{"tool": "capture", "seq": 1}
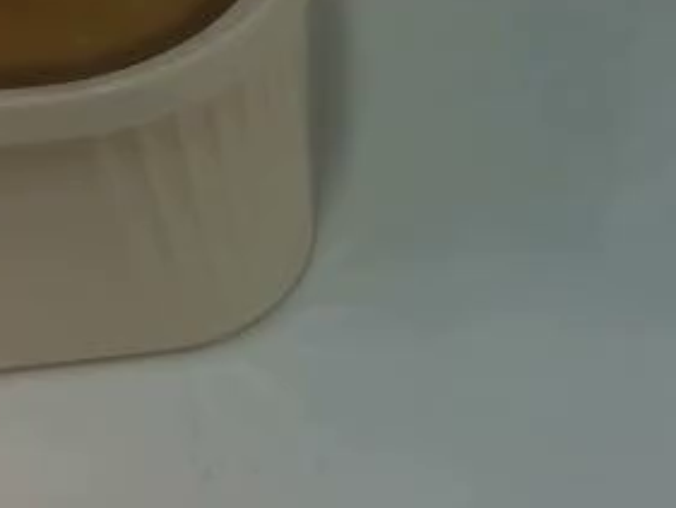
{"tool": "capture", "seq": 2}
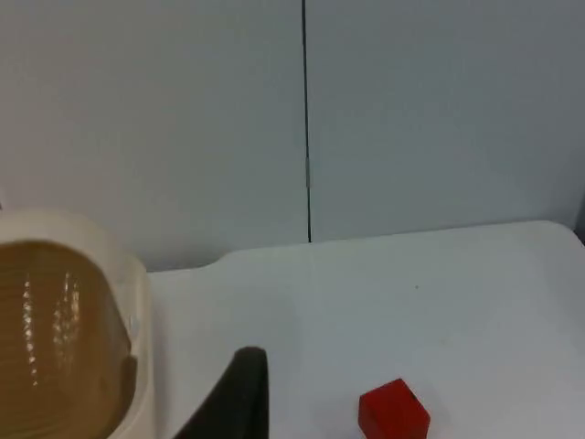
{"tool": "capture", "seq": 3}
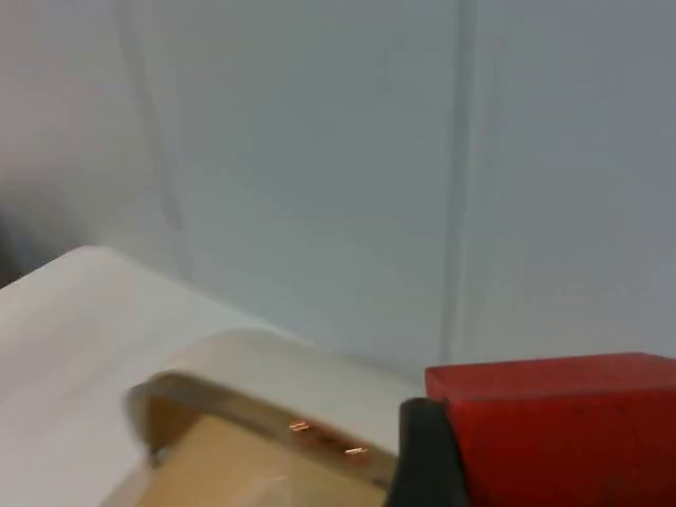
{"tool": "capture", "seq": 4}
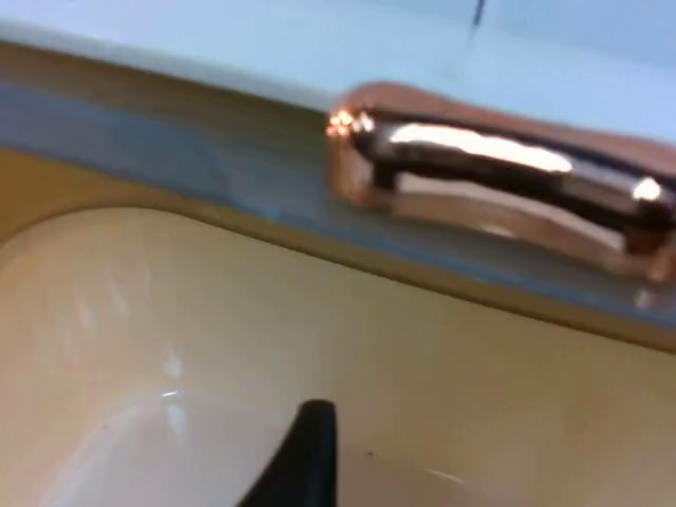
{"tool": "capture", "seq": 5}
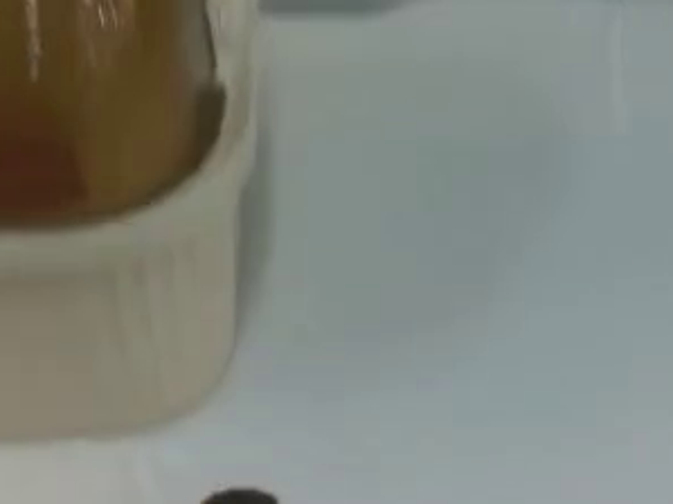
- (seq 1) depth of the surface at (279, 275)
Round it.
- 51 centimetres.
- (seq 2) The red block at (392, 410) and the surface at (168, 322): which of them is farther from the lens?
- The surface at (168, 322).
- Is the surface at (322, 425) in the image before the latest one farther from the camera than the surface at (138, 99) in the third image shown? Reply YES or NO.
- NO.
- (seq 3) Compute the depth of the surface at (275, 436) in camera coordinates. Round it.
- 42 centimetres.
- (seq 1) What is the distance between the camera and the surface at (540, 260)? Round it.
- 52 centimetres.
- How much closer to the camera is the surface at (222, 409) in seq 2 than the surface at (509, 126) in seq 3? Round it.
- 43 centimetres.
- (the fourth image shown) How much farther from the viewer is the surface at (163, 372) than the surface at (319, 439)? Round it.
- 26 centimetres.
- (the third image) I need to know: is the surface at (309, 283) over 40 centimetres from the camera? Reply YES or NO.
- YES.
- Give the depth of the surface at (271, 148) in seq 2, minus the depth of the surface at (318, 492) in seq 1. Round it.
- 24 centimetres.
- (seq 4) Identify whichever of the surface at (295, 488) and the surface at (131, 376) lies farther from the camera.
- The surface at (131, 376).
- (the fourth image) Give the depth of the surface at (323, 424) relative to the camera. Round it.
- 10 centimetres.
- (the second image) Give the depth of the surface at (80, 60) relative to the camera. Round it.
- 61 centimetres.
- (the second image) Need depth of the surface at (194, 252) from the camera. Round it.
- 81 centimetres.
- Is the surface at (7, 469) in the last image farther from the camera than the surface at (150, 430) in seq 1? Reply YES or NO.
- YES.
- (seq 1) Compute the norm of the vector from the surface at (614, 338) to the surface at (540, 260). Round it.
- 4 centimetres.
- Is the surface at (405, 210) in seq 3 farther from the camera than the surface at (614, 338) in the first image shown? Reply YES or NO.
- YES.
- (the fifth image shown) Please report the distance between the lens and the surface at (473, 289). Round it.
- 66 centimetres.
